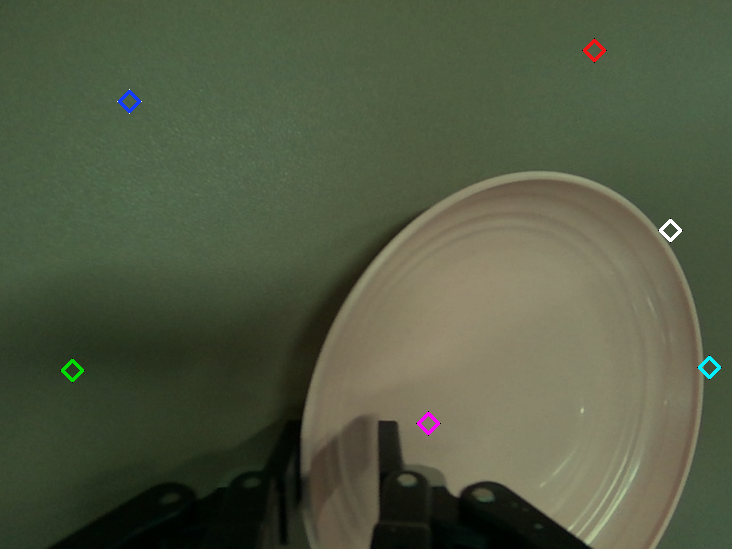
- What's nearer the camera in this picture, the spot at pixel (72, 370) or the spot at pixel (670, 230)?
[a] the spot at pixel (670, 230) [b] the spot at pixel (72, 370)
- [b]
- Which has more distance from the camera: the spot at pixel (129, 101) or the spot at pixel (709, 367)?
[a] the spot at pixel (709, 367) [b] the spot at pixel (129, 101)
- [a]
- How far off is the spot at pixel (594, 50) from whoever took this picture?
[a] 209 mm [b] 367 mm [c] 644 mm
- [a]
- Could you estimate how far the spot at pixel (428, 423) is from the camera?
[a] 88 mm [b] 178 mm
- [b]
